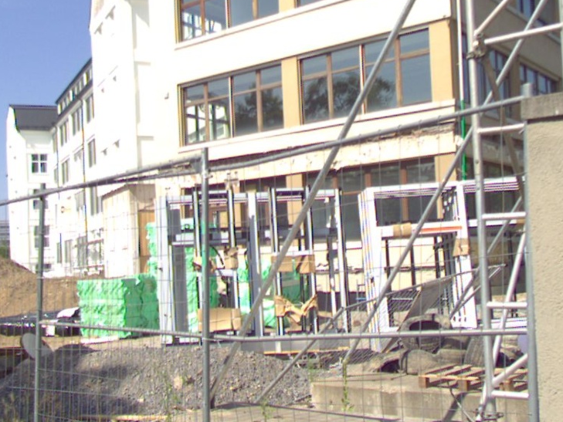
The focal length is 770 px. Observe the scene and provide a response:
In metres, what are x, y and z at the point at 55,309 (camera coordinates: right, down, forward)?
(-5.82, 2.49, 19.43)

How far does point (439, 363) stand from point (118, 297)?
1100 cm

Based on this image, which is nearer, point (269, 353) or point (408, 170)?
point (269, 353)

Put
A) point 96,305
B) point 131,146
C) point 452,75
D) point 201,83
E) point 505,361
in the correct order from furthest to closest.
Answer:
point 131,146 > point 201,83 > point 452,75 > point 96,305 > point 505,361

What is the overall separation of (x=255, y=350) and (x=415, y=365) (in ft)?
12.9

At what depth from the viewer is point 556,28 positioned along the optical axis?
4.40 m

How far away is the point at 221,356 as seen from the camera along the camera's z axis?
8793 mm

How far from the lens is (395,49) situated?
502 cm

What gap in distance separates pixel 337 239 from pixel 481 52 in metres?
7.10

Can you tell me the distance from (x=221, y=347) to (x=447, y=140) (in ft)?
52.2

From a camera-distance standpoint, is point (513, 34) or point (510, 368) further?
point (510, 368)

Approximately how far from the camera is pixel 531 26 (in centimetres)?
424

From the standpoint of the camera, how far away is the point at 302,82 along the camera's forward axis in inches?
1111

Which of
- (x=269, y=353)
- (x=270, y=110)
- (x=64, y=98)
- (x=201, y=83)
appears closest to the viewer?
(x=269, y=353)

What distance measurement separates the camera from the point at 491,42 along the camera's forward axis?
14.8 feet

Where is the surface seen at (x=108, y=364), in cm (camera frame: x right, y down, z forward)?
(-205, 177, 892)

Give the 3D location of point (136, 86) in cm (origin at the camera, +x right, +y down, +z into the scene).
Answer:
(-837, -688, 4396)

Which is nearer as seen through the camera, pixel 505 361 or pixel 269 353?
pixel 505 361

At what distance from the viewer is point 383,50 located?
188 inches

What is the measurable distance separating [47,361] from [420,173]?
2069 centimetres

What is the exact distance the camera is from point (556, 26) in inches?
174

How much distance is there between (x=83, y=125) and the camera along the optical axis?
6935 cm

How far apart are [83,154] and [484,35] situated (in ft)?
222
